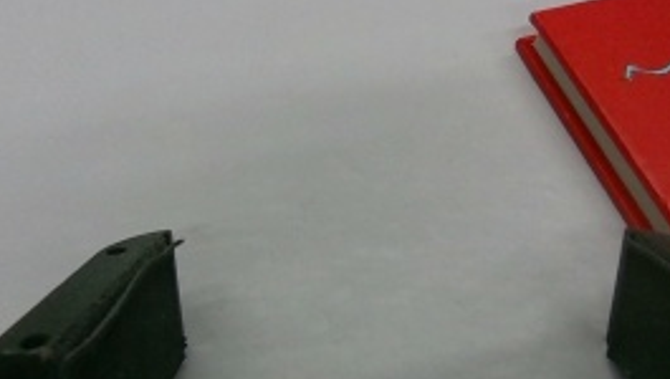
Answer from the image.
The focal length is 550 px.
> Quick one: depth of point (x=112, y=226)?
11.5 centimetres
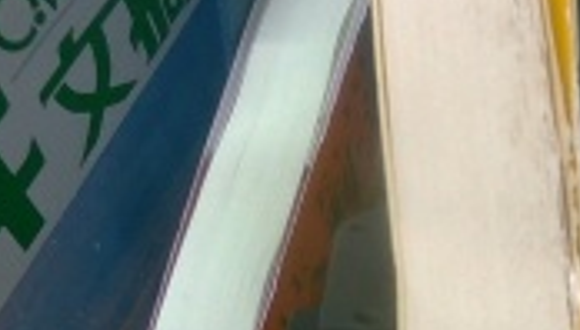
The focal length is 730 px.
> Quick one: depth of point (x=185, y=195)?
25.9 centimetres
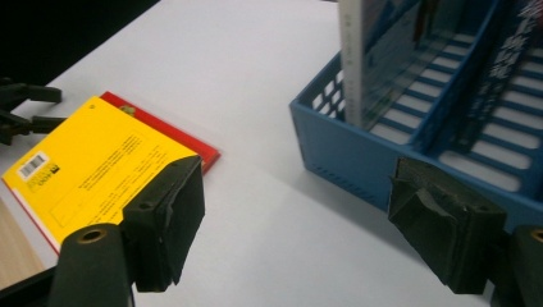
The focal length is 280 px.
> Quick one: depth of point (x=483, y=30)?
19.6 centimetres
